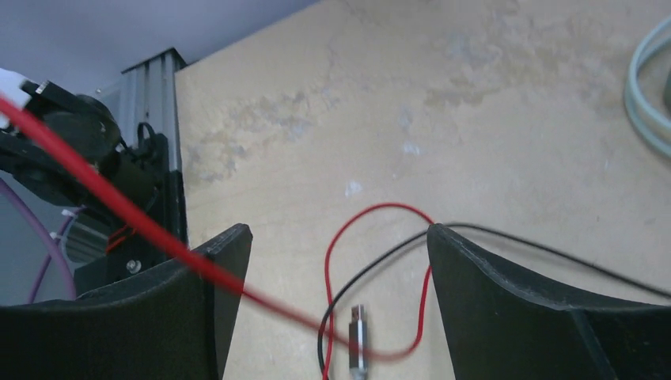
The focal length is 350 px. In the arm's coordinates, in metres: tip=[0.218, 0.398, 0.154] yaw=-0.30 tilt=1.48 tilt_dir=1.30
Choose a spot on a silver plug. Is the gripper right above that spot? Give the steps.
Silver plug: pixel (357, 324)
Going straight down, the gripper lands at: (393, 313)
Gap right in the image ≈ -0.027 m
Gap up in the image ≈ -0.008 m
Image right, in the arm's axes = (cos(yaw), sin(yaw)) = (cos(-0.30), sin(-0.30)) = (0.955, -0.296)
Image up, in the arm's axes = (-sin(yaw), cos(yaw)) = (0.296, 0.955)
Move = gap right × image right + gap up × image up = -0.027 × (0.955, -0.296) + (-0.008) × (0.296, 0.955) = (-0.028, 0.000) m
Target = tip + move = (0.218, 0.398) + (-0.028, 0.000) = (0.190, 0.398) m
Length of the move = √((-0.028)² + 0.000²) = 0.028 m
Lined up (within 0.02 m)? 0.028 ≥ 0.02, so no
